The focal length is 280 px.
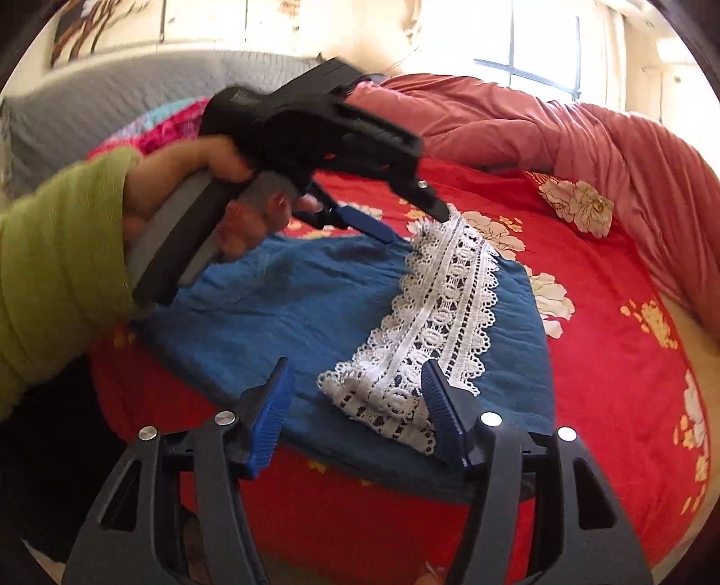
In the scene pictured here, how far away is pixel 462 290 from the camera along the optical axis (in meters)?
0.185

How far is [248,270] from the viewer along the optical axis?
0.245 metres

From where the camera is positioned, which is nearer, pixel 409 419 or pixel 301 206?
pixel 409 419

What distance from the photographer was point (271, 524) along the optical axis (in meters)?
0.102

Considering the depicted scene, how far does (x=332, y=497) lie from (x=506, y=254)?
334 mm

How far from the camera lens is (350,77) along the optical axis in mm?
157

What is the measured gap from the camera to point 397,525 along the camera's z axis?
0.333 feet

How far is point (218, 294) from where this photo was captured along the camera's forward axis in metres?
0.212

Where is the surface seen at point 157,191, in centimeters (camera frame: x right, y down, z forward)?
(-11.2, -5.9, 11.6)

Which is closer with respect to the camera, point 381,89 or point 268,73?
point 381,89

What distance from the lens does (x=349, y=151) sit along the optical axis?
0.473ft

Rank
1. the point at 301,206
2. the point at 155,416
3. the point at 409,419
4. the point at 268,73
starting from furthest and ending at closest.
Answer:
1. the point at 268,73
2. the point at 301,206
3. the point at 155,416
4. the point at 409,419

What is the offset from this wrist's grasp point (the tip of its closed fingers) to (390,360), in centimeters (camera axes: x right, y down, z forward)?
(1.7, -0.2, 1.7)

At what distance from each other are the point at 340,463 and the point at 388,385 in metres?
0.048

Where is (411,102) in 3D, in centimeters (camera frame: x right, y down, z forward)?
(13.2, -48.1, 55.5)

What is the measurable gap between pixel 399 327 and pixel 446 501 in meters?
0.109

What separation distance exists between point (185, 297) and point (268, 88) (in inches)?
62.23

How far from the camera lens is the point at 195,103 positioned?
26.18 inches

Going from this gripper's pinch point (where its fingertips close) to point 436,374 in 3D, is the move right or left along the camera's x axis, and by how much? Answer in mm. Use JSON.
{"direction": "right", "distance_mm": 30}

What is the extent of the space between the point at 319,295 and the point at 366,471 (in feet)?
0.466

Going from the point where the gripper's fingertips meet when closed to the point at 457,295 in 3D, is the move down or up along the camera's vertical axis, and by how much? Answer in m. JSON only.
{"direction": "up", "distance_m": 0.037}

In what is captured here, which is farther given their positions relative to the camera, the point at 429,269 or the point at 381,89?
the point at 381,89

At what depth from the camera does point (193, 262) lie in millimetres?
136

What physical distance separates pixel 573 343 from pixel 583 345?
12 mm

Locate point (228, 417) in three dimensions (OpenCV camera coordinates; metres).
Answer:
(-0.039, 0.037, 0.071)

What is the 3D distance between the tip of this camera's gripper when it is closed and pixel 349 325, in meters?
0.071

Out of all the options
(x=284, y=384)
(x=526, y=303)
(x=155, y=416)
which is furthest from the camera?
(x=526, y=303)
